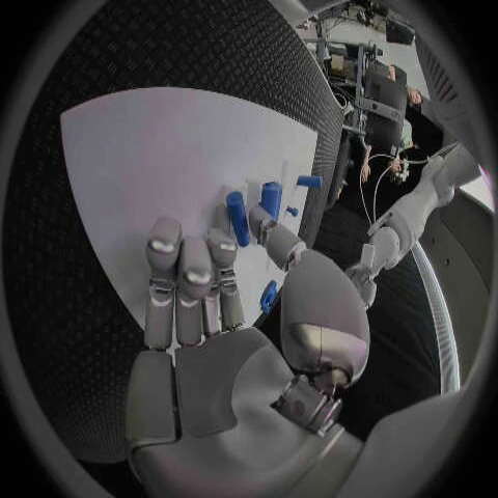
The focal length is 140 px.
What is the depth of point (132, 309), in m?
0.09
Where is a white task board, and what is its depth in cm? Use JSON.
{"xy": [135, 158], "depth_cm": 6.2}
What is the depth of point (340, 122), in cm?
41.8
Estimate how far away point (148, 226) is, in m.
0.09
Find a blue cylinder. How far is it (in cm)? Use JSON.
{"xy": [236, 208], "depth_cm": 12.2}
